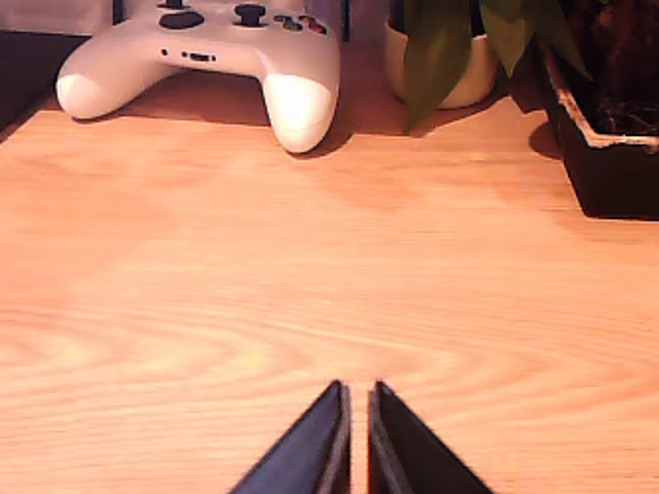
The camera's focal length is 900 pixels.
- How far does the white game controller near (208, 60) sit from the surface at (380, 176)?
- 0.119 m
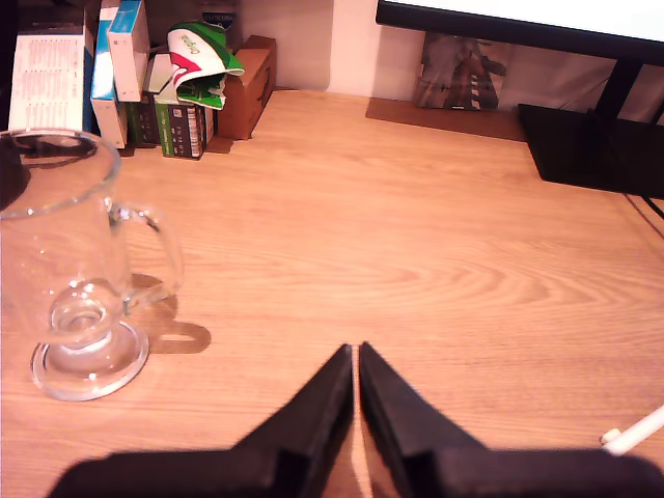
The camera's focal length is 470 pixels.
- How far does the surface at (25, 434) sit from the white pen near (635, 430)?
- 0.295 m
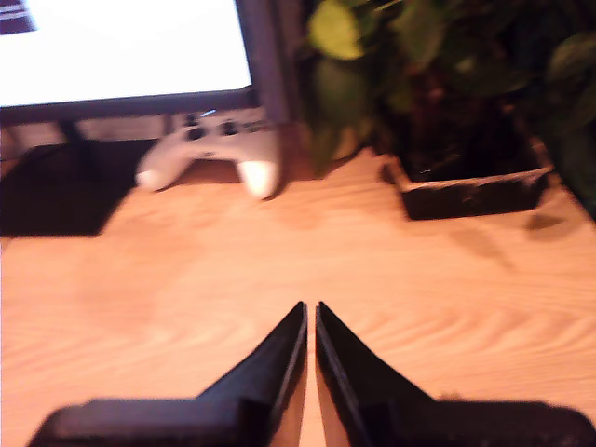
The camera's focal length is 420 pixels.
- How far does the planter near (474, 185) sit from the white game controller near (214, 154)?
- 0.258 m
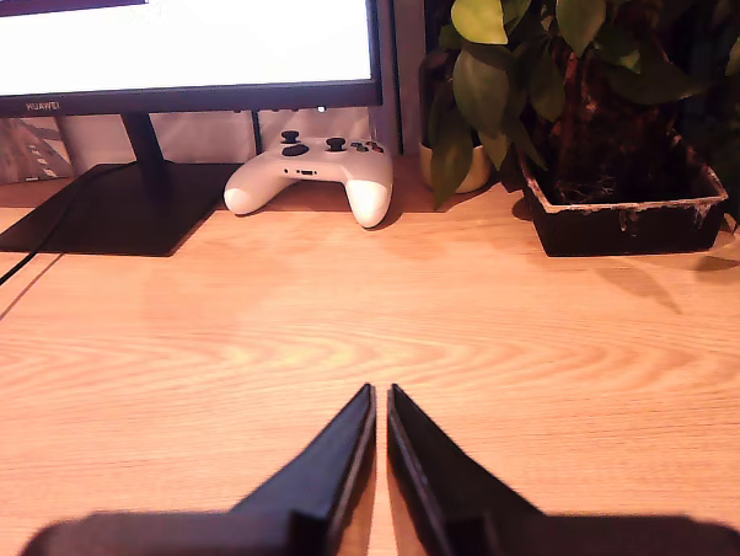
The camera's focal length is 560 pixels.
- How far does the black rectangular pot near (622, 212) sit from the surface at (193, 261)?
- 0.326 m
